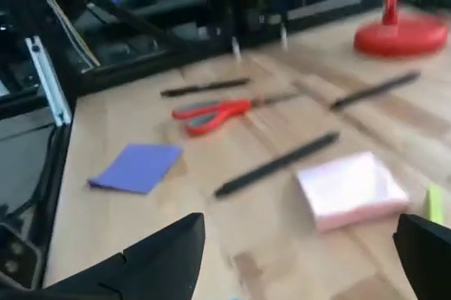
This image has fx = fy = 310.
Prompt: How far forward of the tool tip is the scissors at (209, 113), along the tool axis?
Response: 313 mm.

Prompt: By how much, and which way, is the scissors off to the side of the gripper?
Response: 96 mm left.

